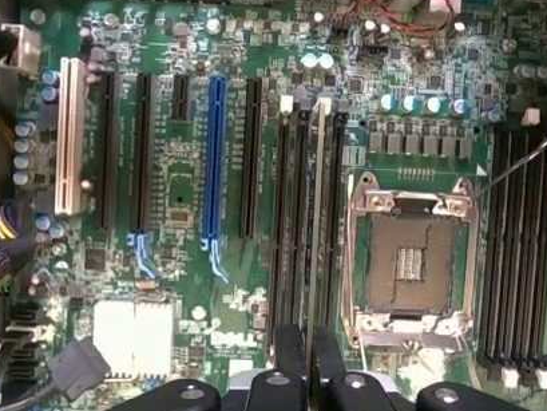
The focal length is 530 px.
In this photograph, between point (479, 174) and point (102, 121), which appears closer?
point (102, 121)

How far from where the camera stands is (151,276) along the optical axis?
285 millimetres

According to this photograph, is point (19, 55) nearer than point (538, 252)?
Yes

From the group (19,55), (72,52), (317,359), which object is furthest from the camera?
(72,52)

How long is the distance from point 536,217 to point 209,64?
0.683ft

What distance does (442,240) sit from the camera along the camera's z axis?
0.306m

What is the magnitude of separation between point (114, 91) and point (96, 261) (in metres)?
0.097

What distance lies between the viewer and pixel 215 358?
0.305 meters

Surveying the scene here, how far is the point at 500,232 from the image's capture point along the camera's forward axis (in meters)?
0.307

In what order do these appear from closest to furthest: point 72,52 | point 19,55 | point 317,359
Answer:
1. point 317,359
2. point 19,55
3. point 72,52

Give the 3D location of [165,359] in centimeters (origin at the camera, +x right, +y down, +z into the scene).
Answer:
(-6.2, 8.8, 30.2)

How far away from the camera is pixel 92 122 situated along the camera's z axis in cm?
29.3

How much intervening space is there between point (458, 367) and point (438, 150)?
5.01 inches

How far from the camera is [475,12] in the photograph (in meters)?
0.298

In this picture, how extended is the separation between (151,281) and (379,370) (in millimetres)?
141

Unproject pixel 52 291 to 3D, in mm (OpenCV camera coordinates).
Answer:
(-127, 49, 300)

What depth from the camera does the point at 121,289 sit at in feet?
0.989

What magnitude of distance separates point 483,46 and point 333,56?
86mm

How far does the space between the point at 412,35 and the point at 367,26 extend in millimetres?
31

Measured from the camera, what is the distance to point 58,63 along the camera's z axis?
28.9cm

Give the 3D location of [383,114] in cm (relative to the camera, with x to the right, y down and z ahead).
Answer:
(6.2, -5.2, 30.0)

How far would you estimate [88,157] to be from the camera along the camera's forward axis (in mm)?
294

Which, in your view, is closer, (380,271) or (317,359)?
(317,359)
